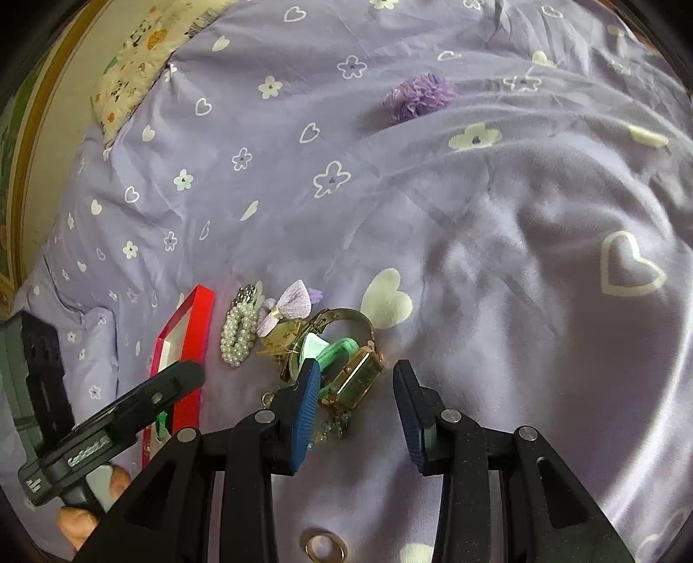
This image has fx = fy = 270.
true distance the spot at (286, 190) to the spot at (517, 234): 26.0 centimetres.
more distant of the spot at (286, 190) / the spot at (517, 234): The spot at (286, 190).
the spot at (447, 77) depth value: 22.9 centimetres.
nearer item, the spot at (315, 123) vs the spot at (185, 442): The spot at (185, 442).
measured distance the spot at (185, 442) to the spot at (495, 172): 20.2 centimetres.
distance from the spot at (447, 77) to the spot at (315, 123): 19.7 centimetres.
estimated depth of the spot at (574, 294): 8.8 centimetres.
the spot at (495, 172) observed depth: 13.6 centimetres.
